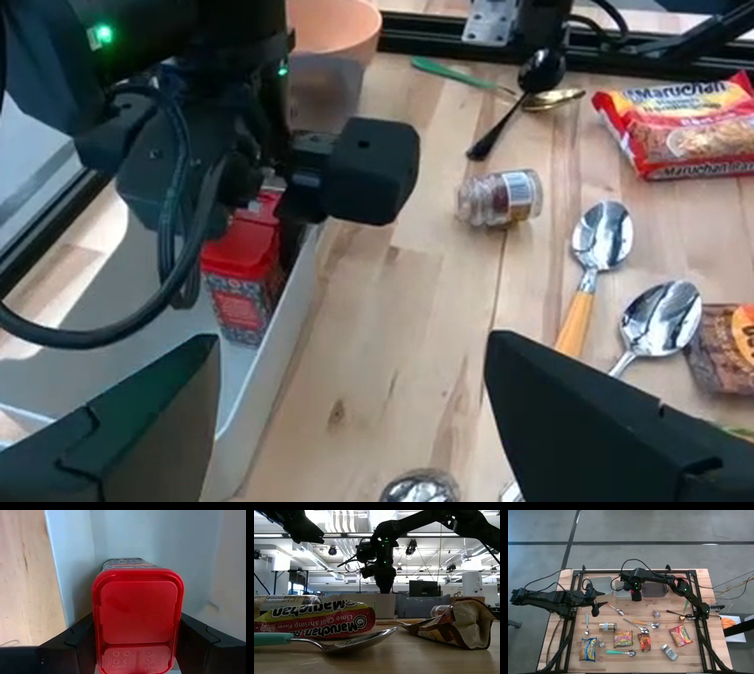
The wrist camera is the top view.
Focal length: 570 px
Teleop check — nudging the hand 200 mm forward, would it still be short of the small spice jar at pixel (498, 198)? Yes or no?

yes

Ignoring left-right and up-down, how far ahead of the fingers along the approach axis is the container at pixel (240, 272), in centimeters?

21

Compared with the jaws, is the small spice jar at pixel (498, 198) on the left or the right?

right

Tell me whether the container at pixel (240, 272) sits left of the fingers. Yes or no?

yes

